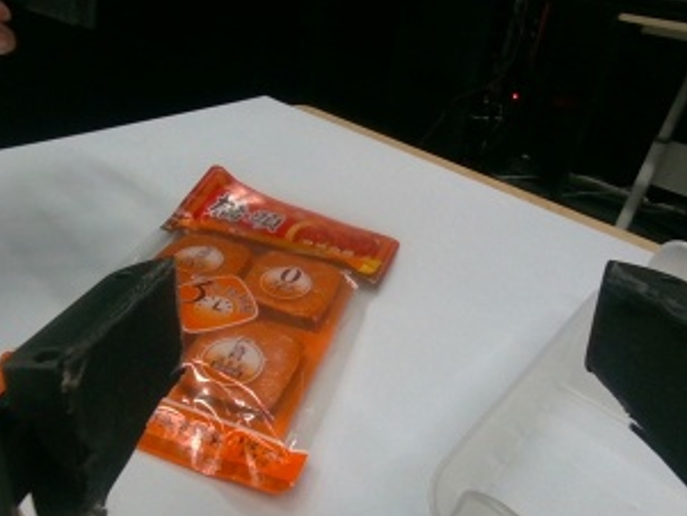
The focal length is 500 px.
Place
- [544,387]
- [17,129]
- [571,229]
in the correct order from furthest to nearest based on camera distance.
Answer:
1. [17,129]
2. [571,229]
3. [544,387]

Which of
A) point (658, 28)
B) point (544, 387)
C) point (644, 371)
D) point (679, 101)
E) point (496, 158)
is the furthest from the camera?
point (496, 158)

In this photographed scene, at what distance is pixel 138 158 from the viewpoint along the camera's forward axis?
1.765ft

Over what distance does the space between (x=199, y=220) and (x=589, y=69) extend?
191.9 centimetres

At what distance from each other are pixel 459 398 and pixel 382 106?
60.09 inches

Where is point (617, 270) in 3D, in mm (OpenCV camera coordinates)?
(45, 2, 83)

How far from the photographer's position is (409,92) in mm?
1664

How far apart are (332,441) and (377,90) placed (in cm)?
156.7

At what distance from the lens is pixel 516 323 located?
1.198ft

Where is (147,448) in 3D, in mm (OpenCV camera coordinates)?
(-100, 97, 248)

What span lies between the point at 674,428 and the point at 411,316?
11.42 inches

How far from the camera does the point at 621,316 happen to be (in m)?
0.081

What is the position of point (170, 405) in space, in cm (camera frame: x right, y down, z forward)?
(-9.1, 7.7, 25.8)

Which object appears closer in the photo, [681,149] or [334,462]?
[334,462]

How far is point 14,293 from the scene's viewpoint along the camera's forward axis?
13.39 inches

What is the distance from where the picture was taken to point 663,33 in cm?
106.0

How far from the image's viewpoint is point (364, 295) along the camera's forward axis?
374 mm

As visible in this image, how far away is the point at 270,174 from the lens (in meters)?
0.538

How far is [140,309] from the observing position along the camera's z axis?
0.251 ft

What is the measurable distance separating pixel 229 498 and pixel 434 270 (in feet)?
0.805

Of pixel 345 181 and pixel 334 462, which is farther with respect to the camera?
pixel 345 181

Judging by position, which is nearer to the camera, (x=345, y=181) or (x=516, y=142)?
(x=345, y=181)

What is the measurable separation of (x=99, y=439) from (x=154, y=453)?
206 millimetres
